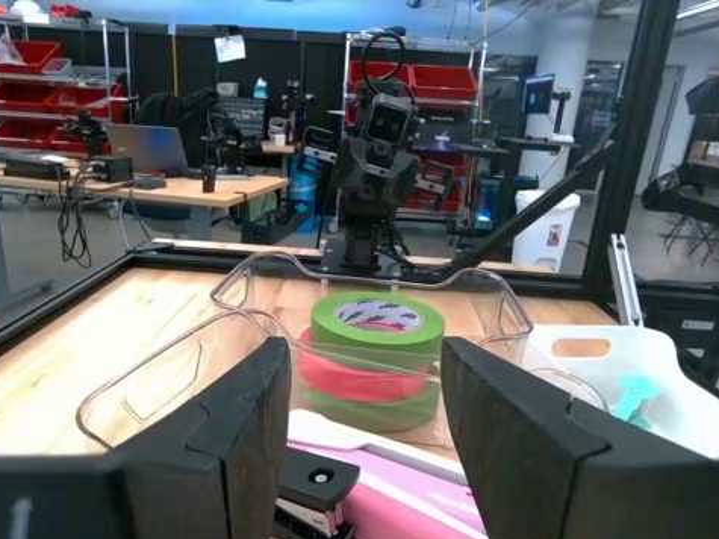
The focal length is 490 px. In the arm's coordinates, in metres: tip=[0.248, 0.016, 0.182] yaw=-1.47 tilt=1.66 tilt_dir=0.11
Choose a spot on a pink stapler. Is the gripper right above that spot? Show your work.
Pink stapler: pixel (409, 506)
Going straight down, the gripper lands: below the picture
Offset right in the picture ~ 0.052 m
Offset up in the picture ~ 0.144 m
Picture right, in the arm's axes = (cos(yaw), sin(yaw)) = (cos(-1.47), sin(-1.47)) = (0.101, -0.995)
Picture up, in the arm's axes = (-sin(yaw), cos(yaw)) = (0.995, 0.101)
Move = offset right * picture right + offset up * picture up = 0.052 * (0.101, -0.995) + 0.144 * (0.995, 0.101) = (0.149, -0.037) m
Target = tip + move = (0.248, 0.016) + (0.149, -0.037) = (0.397, -0.021) m
Distance to move = sqrt(0.149**2 + (-0.037)**2) = 0.154 m
Lined up (within 0.02 m)? 0.154 >= 0.02, so no
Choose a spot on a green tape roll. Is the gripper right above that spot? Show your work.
Green tape roll: pixel (397, 335)
Going straight down, the gripper lands: below the picture
Offset right in the picture ~ 0.056 m
Offset up in the picture ~ 0.279 m
Picture right, in the arm's axes = (cos(yaw), sin(yaw)) = (cos(-1.47), sin(-1.47)) = (0.101, -0.995)
Picture up, in the arm's axes = (-sin(yaw), cos(yaw)) = (0.995, 0.101)
Move = offset right * picture right + offset up * picture up = 0.056 * (0.101, -0.995) + 0.279 * (0.995, 0.101) = (0.283, -0.028) m
Target = tip + move = (0.248, 0.016) + (0.283, -0.028) = (0.531, -0.012) m
Distance to move = sqrt(0.283**2 + (-0.028)**2) = 0.284 m
Lined up (within 0.02 m)? 0.284 >= 0.02, so no
